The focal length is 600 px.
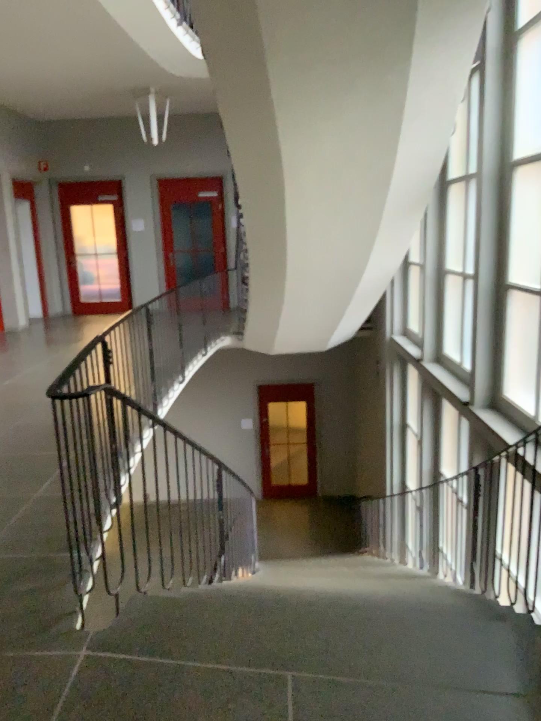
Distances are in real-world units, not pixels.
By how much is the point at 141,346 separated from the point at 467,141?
9.62ft

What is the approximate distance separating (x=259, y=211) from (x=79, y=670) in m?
3.48

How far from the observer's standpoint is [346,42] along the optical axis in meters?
3.17

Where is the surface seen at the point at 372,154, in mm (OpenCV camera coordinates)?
(691, -1331, 4066)

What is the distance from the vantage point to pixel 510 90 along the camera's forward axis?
423cm

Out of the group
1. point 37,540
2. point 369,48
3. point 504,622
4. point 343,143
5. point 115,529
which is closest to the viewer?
point 504,622

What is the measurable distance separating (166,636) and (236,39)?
9.59ft

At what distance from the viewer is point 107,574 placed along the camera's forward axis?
2590 mm

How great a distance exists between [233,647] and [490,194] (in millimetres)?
3671

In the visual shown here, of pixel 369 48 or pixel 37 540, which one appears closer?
pixel 37 540

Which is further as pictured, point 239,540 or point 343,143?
point 239,540

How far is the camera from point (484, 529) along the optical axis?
11.2 ft

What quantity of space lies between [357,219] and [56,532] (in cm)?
325

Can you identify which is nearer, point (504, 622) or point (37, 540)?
point (504, 622)

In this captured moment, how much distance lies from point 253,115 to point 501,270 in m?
2.13

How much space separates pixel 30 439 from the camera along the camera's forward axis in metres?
4.42

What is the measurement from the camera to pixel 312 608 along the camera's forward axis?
7.79 ft

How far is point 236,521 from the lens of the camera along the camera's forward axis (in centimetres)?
460

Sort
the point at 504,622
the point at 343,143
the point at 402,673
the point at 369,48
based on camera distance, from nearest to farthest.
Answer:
the point at 402,673, the point at 504,622, the point at 369,48, the point at 343,143

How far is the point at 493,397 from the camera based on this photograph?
4.64 meters

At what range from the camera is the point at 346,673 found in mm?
1966

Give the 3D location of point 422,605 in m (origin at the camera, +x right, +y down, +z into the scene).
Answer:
(0.63, 1.04, 2.47)

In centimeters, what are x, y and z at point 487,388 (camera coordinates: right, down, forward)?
(169, 28, 468)
